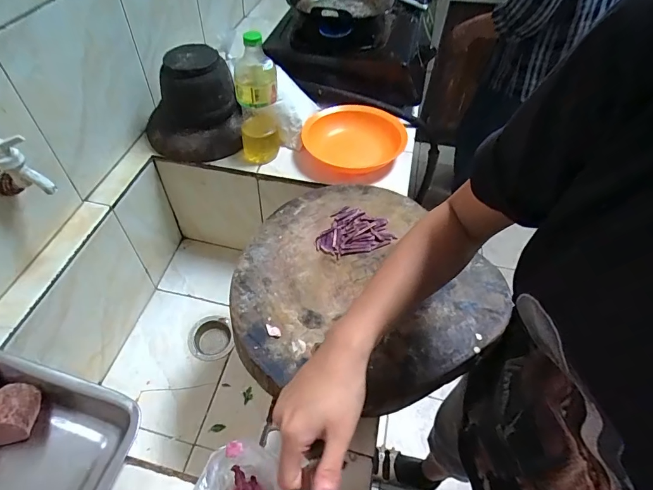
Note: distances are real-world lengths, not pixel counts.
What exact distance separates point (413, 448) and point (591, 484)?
0.94m

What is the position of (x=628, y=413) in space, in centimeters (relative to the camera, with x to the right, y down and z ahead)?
(33.9, 19.2, 47.7)

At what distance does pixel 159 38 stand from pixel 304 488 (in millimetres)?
999

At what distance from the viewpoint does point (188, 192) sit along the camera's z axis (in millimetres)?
847

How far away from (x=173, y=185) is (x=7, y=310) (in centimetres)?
41.1

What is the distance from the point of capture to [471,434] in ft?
1.64

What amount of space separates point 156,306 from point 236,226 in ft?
0.88

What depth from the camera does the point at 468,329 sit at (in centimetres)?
51.4

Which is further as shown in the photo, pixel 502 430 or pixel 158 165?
pixel 158 165

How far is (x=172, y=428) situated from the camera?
70.9 centimetres

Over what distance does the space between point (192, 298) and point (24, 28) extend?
597 mm

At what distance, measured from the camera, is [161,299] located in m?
0.88

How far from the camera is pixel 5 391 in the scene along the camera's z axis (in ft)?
1.38

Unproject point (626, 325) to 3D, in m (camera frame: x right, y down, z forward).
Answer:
(0.353, 0.096, 0.498)

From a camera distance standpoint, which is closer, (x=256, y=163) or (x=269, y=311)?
(x=269, y=311)

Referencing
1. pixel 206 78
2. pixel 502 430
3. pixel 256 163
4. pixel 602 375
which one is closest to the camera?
pixel 502 430

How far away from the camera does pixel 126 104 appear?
74.4 cm

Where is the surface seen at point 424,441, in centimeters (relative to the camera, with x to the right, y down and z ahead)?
(27.1, 55.8, 112.7)

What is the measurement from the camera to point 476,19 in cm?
120.9

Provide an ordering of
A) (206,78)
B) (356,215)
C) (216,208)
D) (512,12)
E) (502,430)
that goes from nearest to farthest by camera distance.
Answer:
(502,430) → (356,215) → (206,78) → (216,208) → (512,12)

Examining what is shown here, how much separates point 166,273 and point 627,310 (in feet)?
2.82

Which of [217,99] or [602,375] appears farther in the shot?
[217,99]

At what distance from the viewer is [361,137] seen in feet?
2.81
